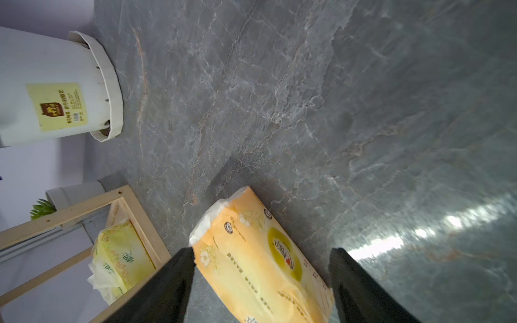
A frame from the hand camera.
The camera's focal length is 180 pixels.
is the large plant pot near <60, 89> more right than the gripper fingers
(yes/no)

No.

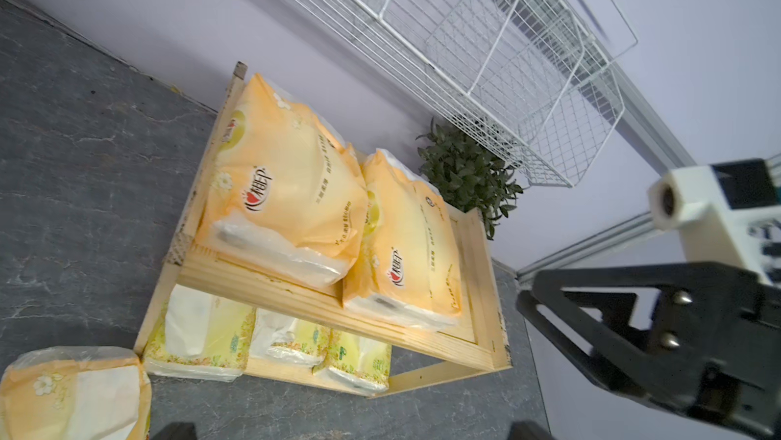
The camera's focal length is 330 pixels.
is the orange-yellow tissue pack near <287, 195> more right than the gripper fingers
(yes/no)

No.

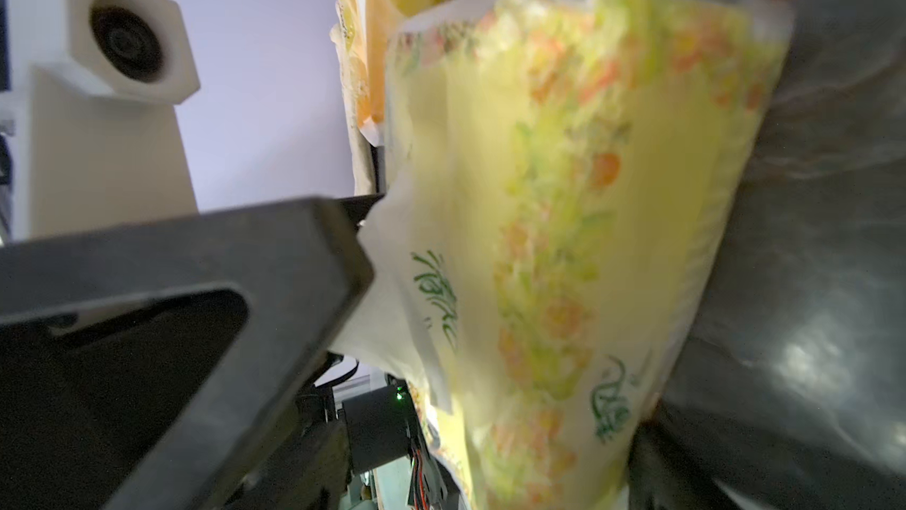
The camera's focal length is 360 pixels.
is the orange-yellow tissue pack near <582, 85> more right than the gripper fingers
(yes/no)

Yes.

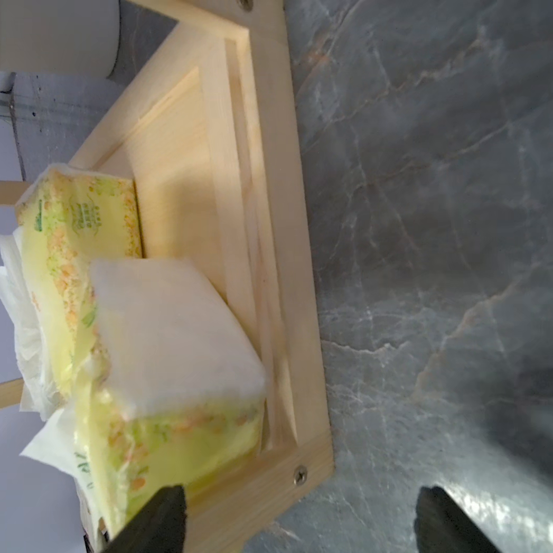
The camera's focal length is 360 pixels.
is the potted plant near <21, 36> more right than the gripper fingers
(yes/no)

No.

